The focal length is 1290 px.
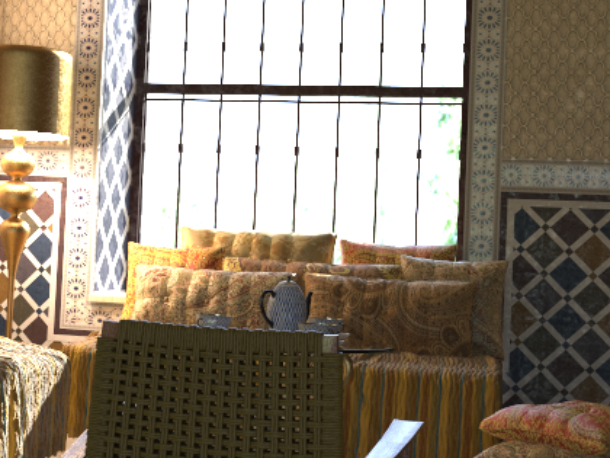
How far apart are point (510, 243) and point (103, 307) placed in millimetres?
3087

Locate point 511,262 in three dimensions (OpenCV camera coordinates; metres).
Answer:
(1.46, 0.23, 9.45)

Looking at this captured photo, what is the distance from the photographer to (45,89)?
29.4ft

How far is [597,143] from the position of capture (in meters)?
9.39

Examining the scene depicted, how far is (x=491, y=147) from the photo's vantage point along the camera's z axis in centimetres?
950

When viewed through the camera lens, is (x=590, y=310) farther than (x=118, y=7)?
No

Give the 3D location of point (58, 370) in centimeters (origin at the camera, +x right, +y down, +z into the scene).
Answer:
(-151, 87, 781)

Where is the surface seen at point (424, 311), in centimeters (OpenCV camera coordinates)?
(79, 55, 876)

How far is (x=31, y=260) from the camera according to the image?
10.0m

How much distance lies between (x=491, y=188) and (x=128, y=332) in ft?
21.4

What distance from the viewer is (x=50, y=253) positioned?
998 cm

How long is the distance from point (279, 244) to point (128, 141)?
6.67ft

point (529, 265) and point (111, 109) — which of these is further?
point (111, 109)

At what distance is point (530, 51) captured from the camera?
373 inches

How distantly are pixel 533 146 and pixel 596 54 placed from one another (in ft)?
2.54

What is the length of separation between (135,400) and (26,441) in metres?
4.30

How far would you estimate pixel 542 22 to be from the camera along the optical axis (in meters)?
9.47

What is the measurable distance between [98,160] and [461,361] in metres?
3.27

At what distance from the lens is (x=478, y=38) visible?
9530 millimetres

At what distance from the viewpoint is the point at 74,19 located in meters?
10.0

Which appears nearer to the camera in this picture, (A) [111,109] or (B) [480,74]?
(B) [480,74]
